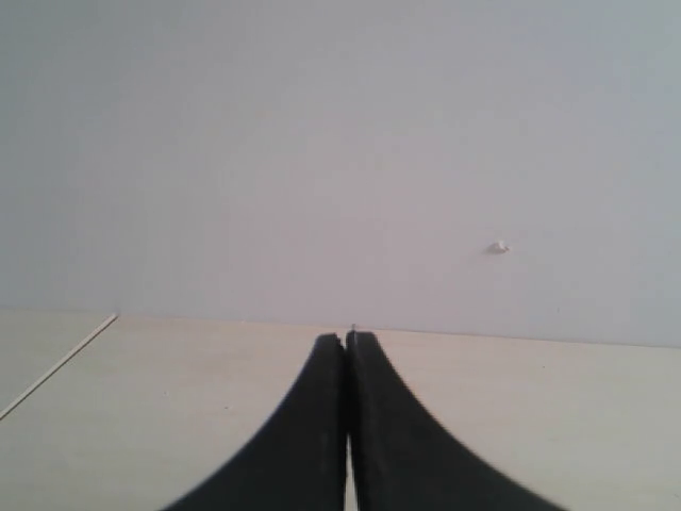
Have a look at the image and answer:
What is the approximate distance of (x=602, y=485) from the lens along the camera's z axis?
44.2 centimetres

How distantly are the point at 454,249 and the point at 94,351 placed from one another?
1.547 ft

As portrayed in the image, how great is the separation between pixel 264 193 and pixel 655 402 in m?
0.503

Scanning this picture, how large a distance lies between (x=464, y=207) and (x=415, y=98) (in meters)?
0.147

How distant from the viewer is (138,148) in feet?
2.189

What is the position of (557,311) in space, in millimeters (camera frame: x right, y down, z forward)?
(285, 104, 688)

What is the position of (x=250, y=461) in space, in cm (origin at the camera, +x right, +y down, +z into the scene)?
(-1.2, 3.0, 7.0)

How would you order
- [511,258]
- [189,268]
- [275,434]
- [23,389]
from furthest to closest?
[189,268], [511,258], [23,389], [275,434]

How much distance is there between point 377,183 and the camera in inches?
25.65

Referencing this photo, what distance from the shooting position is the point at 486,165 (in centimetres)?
63.0

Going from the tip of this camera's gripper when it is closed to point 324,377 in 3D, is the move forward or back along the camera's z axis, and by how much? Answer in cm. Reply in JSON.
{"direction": "back", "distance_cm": 2.6}

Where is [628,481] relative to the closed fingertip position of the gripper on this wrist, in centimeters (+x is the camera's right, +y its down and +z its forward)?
(24.4, 18.0, 32.8)

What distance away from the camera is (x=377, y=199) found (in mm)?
659

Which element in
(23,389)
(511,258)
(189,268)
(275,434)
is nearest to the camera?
(275,434)

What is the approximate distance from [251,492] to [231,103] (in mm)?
613

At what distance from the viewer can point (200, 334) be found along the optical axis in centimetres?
70.9

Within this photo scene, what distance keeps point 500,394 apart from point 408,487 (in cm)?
56.1

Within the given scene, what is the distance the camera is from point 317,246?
0.690 meters

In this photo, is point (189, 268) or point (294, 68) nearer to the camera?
point (294, 68)

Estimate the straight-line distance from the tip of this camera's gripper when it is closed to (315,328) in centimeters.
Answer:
62.0

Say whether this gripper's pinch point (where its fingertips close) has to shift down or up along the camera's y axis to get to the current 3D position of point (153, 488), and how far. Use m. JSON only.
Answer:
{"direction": "down", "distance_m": 0.178}

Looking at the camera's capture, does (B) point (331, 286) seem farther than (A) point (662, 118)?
Yes

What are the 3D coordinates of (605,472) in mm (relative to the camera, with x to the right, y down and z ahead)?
(232, 209, 459)

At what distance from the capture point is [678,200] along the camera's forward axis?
62.2cm

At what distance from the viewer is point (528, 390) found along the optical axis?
1.924 ft

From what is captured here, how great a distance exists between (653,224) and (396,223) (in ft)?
1.004

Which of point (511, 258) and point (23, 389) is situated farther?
point (511, 258)
